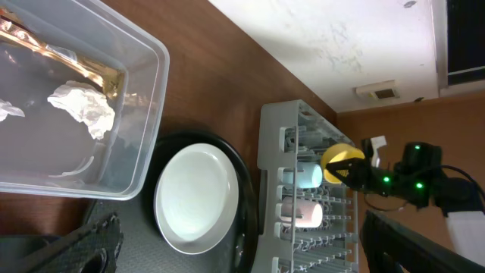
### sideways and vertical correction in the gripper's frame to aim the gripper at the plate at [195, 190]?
Left: 0.085 m, down: 0.210 m.

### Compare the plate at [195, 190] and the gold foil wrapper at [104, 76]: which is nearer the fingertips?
The gold foil wrapper.

